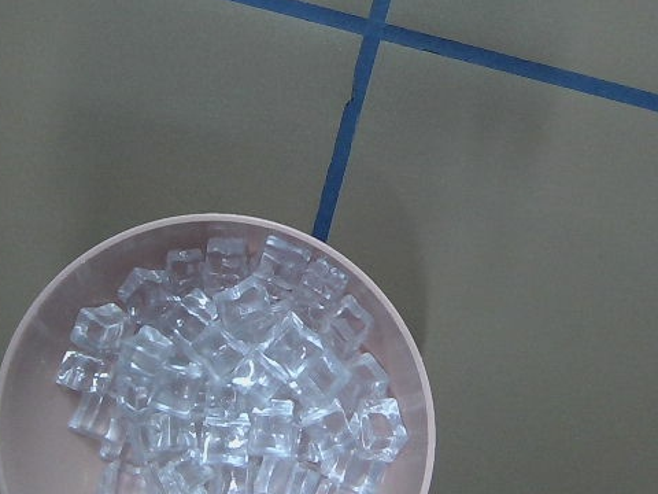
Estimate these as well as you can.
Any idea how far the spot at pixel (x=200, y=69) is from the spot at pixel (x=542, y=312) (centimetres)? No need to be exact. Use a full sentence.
The estimated distance from the spot at pixel (x=542, y=312) to the spot at pixel (x=200, y=69) is 25 centimetres.
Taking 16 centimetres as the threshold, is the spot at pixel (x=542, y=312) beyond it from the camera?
yes
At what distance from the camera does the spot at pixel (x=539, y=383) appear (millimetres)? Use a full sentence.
The depth of the spot at pixel (x=539, y=383) is 392 millimetres.
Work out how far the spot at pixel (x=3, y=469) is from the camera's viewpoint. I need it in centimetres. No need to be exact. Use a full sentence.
The depth of the spot at pixel (x=3, y=469) is 29 centimetres.
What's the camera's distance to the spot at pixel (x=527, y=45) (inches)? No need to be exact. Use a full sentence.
The spot at pixel (x=527, y=45) lies at roughly 15 inches from the camera.
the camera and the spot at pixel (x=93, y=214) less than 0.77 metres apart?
yes
